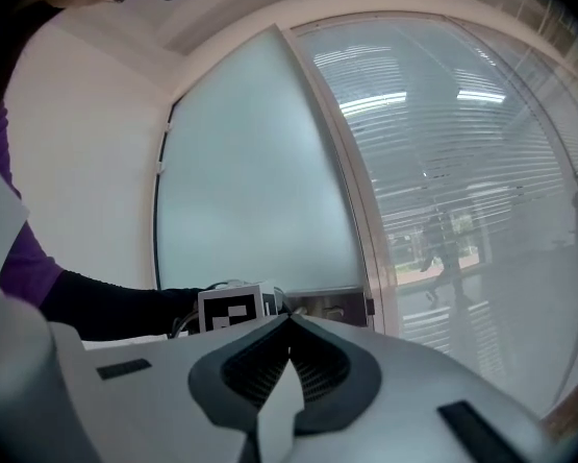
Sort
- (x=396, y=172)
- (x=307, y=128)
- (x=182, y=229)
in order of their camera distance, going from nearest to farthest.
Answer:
(x=396, y=172) < (x=307, y=128) < (x=182, y=229)

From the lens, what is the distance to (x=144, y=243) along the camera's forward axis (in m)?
0.61

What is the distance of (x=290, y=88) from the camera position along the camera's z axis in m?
0.44

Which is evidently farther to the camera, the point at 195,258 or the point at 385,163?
the point at 195,258

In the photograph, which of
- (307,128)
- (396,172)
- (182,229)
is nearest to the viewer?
(396,172)

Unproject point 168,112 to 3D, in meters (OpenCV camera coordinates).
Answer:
(-0.830, -0.826, 0.775)

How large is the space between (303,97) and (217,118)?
37.3 cm

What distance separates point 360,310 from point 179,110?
4.279ft

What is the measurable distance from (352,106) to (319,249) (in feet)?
1.33

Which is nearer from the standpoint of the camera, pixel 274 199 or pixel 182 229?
pixel 274 199

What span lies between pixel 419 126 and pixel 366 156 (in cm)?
18.2

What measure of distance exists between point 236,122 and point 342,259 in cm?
58.0

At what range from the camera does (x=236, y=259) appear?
0.43 m

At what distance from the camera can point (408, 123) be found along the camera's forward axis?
301 mm

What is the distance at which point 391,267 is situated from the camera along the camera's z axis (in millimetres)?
290

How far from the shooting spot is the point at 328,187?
0.36 metres

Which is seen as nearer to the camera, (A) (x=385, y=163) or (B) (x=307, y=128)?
(A) (x=385, y=163)

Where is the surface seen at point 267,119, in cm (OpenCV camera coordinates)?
(-7.2, -36.7, 45.2)

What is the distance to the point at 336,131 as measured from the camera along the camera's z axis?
0.36 metres

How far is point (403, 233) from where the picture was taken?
0.29 meters

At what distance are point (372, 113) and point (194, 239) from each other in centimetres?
67.6

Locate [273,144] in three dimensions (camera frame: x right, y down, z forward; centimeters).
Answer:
(-4.6, -25.7, 43.1)

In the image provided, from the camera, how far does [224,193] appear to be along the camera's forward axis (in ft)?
1.55
